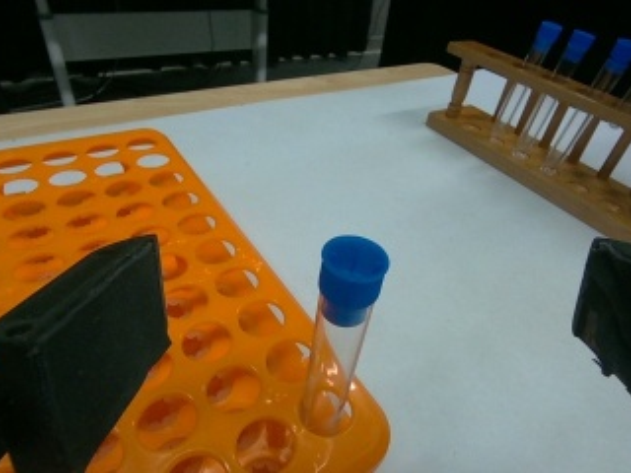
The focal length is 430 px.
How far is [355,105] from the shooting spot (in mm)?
474

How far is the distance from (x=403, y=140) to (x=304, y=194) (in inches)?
5.72

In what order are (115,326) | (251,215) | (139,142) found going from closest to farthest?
(115,326) → (139,142) → (251,215)

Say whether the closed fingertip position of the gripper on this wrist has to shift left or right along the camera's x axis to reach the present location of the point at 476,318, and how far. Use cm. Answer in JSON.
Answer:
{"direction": "right", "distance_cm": 8.1}

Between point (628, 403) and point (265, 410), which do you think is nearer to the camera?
point (265, 410)

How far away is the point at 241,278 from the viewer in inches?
7.44

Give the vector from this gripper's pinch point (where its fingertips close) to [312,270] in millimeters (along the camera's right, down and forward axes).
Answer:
(-15, 14, 151)

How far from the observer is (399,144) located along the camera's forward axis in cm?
41.1

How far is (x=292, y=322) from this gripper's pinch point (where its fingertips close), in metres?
0.067

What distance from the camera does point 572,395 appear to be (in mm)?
212

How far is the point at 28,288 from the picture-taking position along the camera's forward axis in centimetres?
17.0

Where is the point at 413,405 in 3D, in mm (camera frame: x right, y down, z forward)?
(46, 80, 200)

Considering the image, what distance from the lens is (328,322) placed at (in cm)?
11.0

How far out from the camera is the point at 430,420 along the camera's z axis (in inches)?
7.68

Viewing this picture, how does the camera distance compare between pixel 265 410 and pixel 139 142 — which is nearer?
pixel 265 410

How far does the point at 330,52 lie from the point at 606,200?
8.119 feet

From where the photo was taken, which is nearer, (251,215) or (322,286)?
(322,286)

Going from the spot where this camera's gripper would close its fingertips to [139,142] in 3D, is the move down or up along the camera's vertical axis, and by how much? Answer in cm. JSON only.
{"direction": "up", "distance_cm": 6.7}

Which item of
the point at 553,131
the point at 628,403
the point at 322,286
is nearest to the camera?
the point at 322,286

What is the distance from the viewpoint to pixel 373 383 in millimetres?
208

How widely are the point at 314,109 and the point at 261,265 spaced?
302mm

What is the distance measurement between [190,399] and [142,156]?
0.166 m

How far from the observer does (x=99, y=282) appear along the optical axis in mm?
69

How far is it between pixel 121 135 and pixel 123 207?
0.258 ft

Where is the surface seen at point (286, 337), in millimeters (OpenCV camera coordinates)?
(-11, 39, 164)

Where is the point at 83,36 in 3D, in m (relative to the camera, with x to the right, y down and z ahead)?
(-0.794, -0.688, 1.487)

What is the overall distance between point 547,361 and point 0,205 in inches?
11.40
